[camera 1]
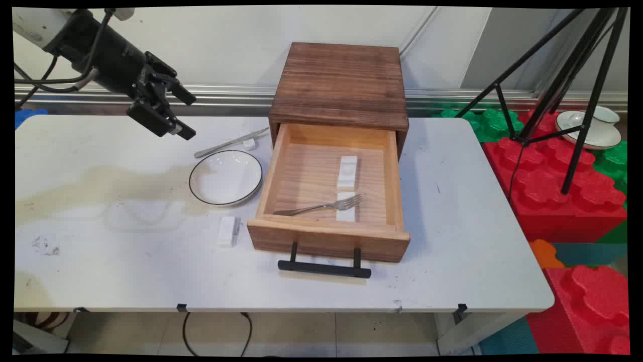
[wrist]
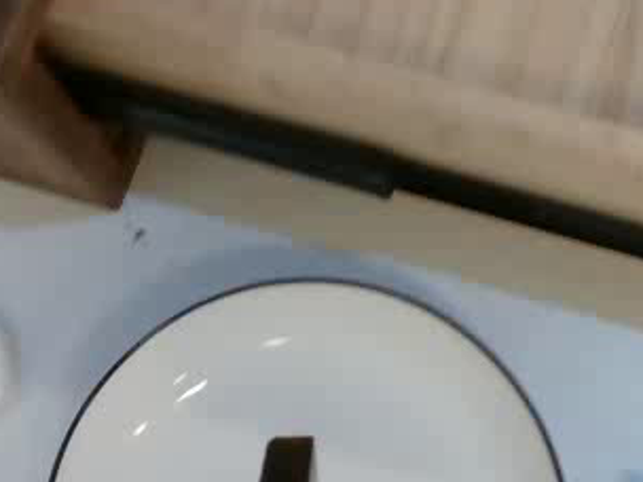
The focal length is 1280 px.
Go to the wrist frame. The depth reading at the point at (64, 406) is 48.7 centimetres.
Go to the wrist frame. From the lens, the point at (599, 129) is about 37.5 centimetres away.
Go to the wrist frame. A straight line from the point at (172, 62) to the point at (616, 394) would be 19.9 centimetres long.
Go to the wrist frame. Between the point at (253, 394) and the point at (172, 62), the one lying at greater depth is the point at (253, 394).
